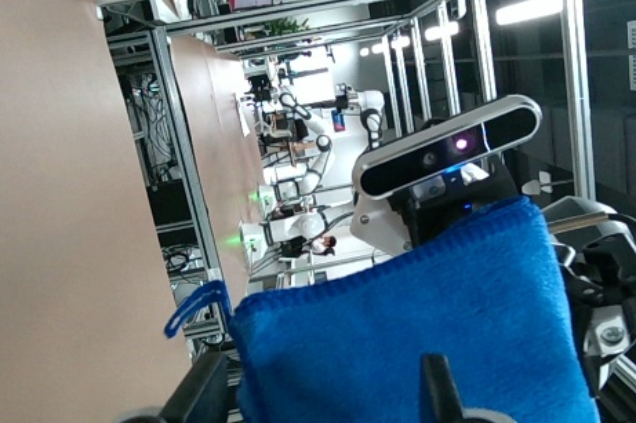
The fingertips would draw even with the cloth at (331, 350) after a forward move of 0.7 cm.
